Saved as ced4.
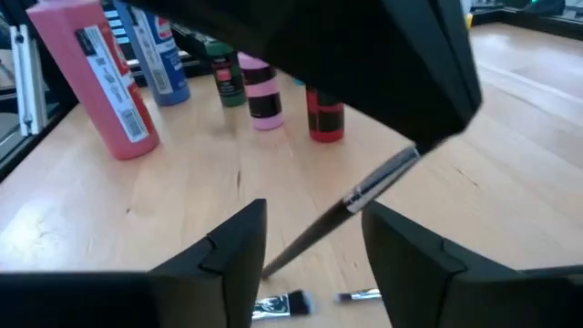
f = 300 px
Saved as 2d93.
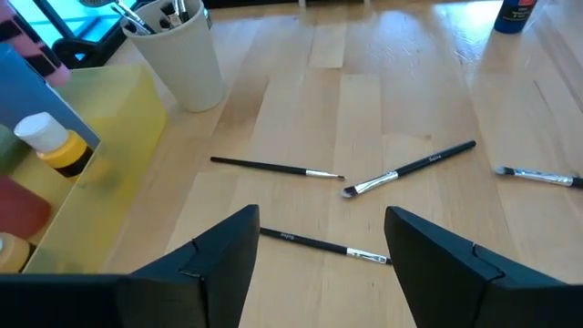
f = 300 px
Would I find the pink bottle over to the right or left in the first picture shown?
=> left
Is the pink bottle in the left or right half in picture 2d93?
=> left
